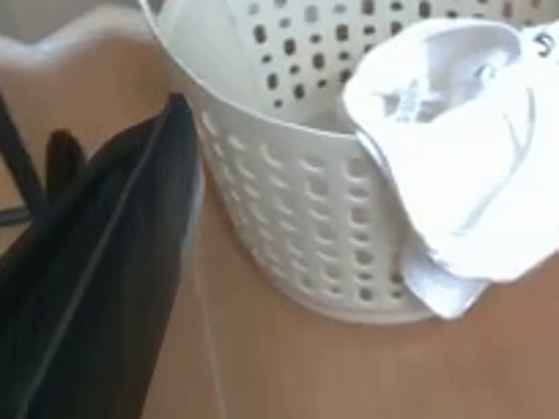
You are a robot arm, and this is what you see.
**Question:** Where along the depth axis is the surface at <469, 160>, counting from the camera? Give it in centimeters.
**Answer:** approximately 65.2 centimeters

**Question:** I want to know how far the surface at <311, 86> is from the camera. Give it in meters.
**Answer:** approximately 1.086 meters

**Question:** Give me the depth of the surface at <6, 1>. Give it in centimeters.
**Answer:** approximately 123.2 centimeters

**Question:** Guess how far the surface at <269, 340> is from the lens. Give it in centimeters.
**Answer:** approximately 95.7 centimeters

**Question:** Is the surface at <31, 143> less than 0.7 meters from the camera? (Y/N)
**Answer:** N

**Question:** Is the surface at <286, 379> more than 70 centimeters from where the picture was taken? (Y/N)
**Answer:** Y

